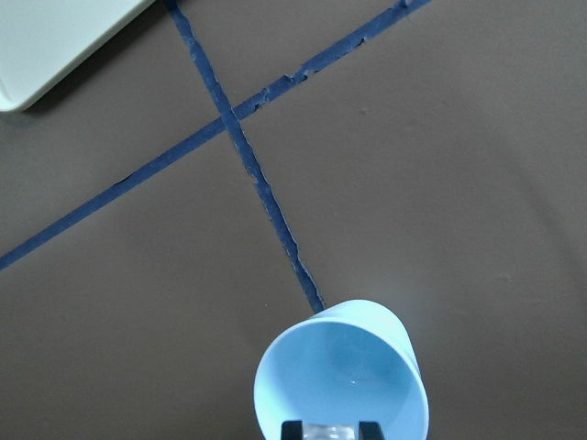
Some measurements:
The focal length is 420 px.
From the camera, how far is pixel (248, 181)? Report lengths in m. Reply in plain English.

In this image, the depth of pixel (248, 181) is roughly 0.283 m.

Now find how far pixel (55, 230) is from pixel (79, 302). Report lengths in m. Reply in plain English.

From pixel (79, 302) to pixel (55, 230) it is 0.060 m.

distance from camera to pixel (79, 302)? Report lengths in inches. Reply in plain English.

From the lens, pixel (79, 302) is about 13.0 in away.

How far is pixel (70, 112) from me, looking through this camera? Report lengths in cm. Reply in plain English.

From where the picture was taken, pixel (70, 112) is about 32.4 cm away.

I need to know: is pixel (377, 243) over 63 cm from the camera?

no

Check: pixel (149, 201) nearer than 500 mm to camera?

yes

